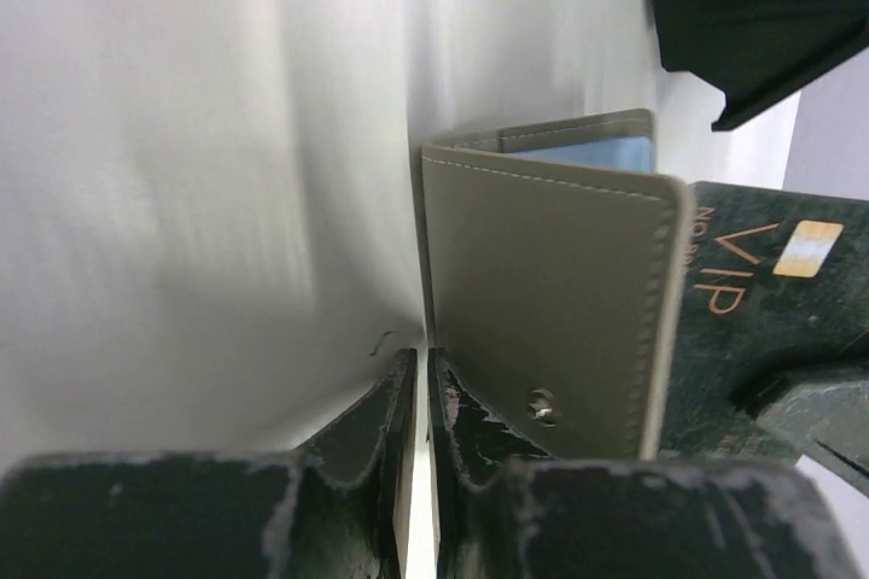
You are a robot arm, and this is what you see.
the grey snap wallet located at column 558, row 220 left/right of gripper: right
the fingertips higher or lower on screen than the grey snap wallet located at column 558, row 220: lower
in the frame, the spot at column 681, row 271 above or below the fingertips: above
